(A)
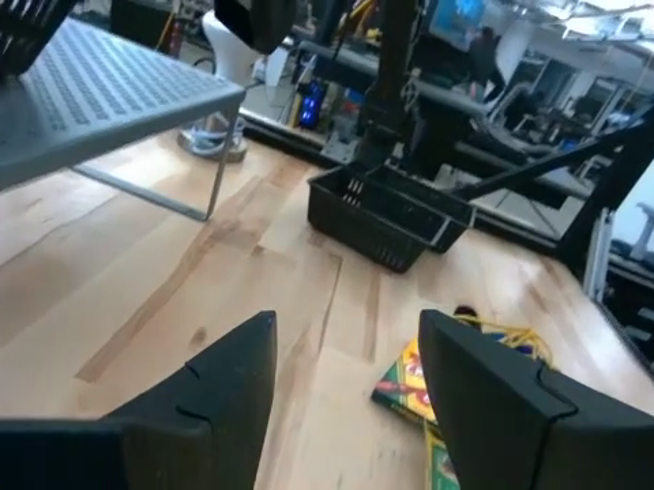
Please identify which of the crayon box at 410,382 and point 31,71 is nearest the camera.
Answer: point 31,71
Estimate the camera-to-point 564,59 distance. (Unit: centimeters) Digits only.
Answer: 307.2
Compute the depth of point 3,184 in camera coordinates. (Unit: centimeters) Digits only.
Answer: 15.6
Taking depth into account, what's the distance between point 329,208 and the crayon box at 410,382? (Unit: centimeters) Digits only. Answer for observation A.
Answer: 23.8
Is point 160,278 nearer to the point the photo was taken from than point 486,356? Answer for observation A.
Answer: no
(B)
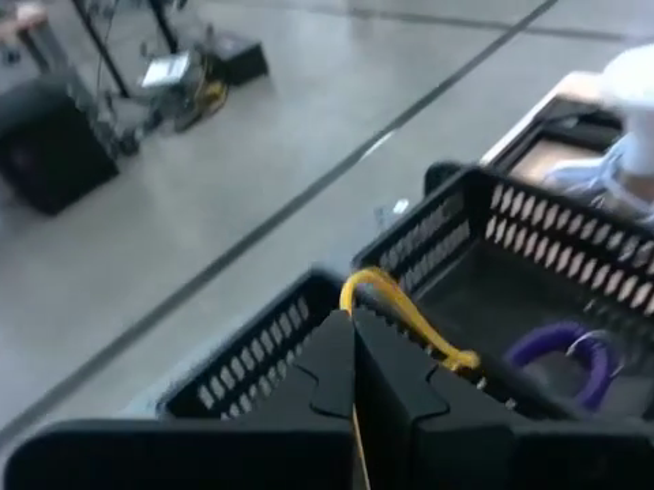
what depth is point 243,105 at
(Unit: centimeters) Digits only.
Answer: 271.6
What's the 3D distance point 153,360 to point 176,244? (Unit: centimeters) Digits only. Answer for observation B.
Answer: 58.0
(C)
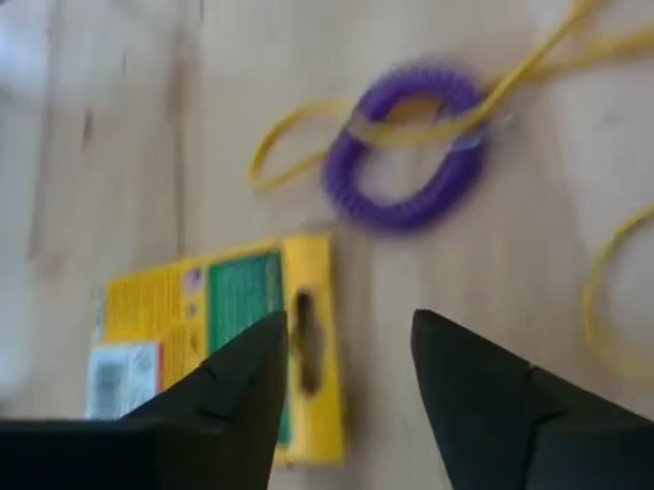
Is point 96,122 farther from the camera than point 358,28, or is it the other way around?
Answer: point 96,122
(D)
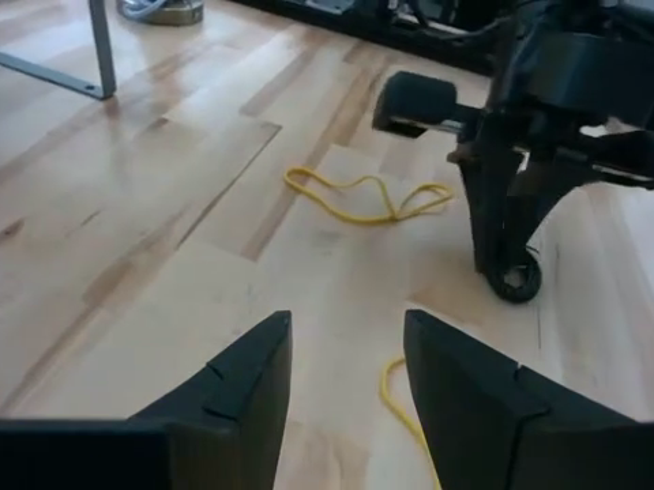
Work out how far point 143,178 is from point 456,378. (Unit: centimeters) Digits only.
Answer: 26.7
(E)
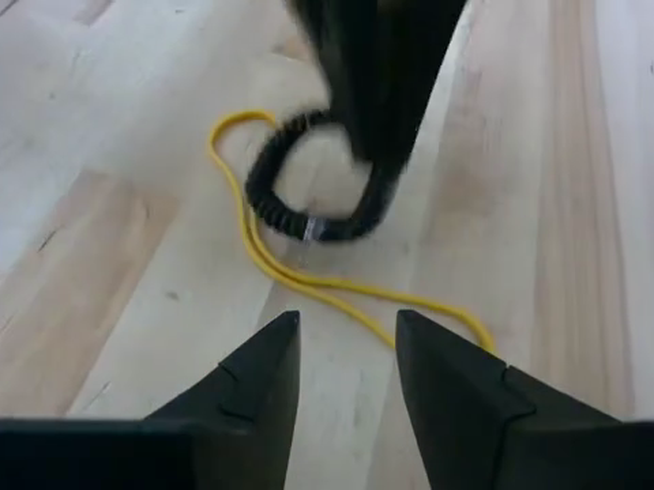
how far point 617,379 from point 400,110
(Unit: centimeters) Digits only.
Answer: 10.4
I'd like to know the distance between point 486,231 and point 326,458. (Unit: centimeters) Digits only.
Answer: 9.5
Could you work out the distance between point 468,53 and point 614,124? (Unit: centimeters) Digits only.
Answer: 7.5
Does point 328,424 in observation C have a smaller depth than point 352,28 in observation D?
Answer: yes
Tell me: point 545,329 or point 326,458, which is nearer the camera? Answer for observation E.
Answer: point 326,458
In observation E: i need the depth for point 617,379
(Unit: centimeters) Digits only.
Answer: 13.6
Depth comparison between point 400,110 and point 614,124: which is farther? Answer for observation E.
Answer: point 614,124
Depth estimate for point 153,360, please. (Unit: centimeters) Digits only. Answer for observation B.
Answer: 151.9
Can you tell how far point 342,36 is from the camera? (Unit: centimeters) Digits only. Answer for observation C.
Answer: 16.6
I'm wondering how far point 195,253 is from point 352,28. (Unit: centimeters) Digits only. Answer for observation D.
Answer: 45.6
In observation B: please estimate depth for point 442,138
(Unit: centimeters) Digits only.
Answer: 204.0
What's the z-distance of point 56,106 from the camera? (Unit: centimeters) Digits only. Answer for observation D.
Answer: 33.6
